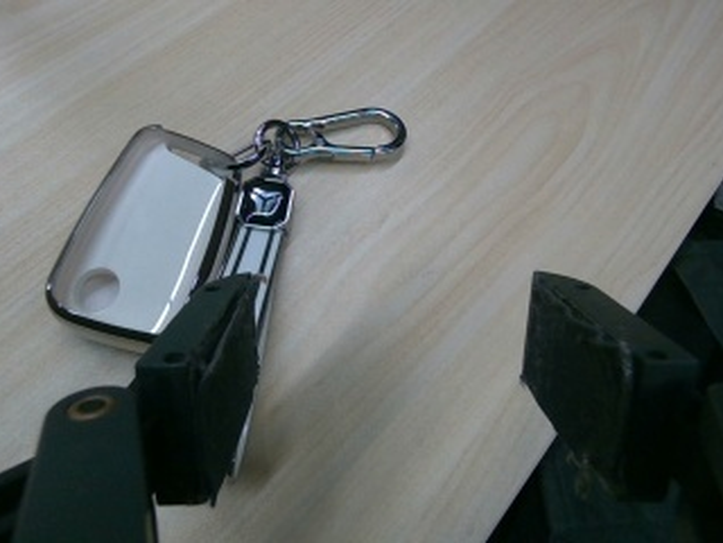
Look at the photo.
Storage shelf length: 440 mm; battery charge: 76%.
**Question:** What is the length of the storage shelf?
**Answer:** The storage shelf is 440 mm long.

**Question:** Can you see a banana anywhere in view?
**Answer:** No, no banana.

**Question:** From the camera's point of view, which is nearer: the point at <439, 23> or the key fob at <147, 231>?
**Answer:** The key fob at <147, 231>

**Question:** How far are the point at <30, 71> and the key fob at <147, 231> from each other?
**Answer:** Roughly 90 mm

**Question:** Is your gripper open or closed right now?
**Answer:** My gripper is open.

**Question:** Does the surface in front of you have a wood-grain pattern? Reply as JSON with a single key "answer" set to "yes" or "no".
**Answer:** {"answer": "yes"}

